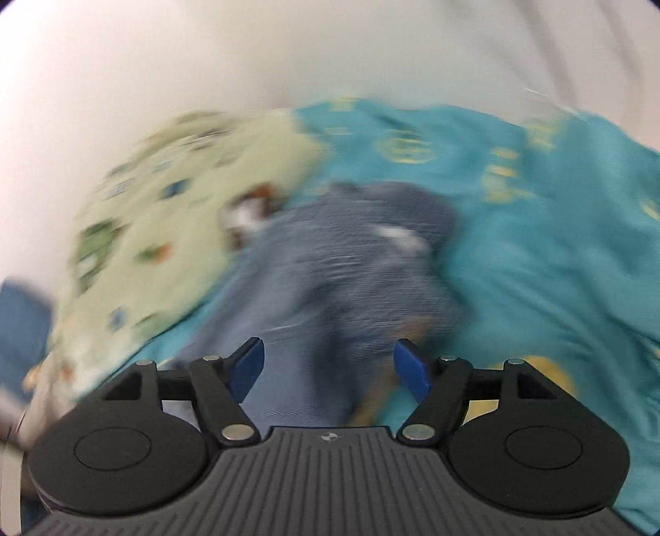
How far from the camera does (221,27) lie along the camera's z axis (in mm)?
619

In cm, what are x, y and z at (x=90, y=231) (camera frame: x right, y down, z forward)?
(-55.1, -8.7, 54.2)

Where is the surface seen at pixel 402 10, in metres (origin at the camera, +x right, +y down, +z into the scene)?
(0.084, -0.309, 0.261)

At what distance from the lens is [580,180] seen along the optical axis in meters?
0.148

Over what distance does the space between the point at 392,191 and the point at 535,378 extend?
178 millimetres

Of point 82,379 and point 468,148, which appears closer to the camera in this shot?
point 468,148

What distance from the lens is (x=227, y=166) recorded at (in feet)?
1.529

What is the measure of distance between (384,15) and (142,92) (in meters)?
0.908

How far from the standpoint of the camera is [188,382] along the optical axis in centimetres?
7.9

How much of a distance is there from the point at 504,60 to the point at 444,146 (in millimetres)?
125

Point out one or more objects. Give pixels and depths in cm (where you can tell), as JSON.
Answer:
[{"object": "sheet", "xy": [536, 248], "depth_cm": 17.0}, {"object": "jeans", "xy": [338, 264]}]

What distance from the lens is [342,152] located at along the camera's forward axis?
397mm

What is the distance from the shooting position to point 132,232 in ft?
1.674

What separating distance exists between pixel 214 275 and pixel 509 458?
42.8 cm

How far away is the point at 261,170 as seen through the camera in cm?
40.7

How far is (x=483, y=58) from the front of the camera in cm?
24.9

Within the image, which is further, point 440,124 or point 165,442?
point 440,124

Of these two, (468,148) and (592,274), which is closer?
(592,274)
